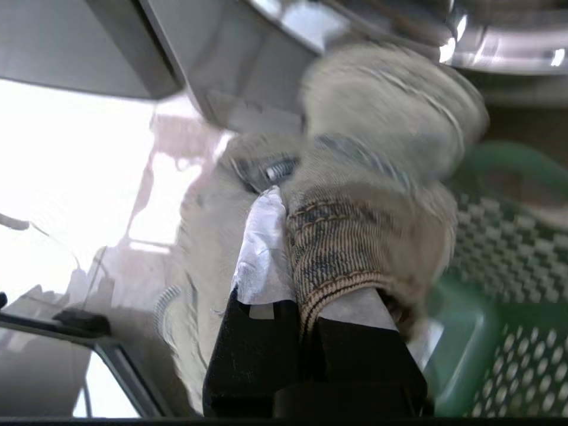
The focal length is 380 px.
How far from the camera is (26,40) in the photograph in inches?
21.57

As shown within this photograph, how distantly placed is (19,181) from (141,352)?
38.9 cm

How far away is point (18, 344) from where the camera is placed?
1.307 feet

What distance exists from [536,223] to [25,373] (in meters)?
0.55

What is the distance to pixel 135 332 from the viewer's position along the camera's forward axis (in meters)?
0.62

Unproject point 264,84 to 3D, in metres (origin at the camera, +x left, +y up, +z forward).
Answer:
(0.026, 0.161, 0.488)

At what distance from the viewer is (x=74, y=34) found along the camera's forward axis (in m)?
0.52

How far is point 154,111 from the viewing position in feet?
2.29

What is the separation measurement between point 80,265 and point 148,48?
1.240ft

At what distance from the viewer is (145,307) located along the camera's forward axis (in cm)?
62.8

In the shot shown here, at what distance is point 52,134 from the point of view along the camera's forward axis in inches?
27.44

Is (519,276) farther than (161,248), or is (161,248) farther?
(161,248)

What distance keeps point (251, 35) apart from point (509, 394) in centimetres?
53.5

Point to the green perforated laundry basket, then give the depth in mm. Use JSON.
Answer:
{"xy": [518, 307], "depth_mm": 550}

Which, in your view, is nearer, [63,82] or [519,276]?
[519,276]

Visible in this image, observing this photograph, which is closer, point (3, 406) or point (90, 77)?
point (3, 406)

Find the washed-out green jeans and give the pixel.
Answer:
(370,177)

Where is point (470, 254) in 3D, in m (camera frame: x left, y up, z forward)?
(-0.238, -0.054, 0.511)

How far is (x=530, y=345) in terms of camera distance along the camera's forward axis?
517 mm
